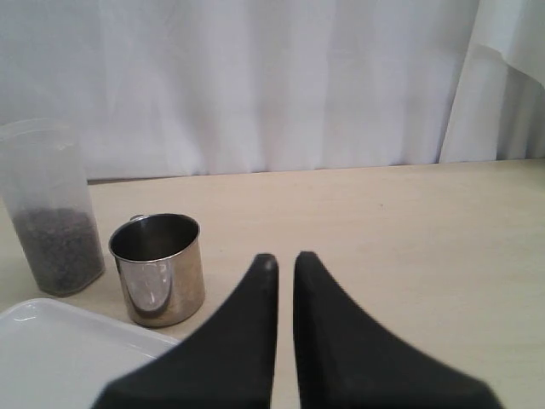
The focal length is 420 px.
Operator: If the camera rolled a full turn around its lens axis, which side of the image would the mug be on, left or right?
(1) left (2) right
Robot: (1)
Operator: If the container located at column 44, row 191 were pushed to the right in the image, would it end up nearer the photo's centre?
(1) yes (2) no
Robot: (1)
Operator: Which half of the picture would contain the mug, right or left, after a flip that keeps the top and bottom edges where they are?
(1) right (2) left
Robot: (1)
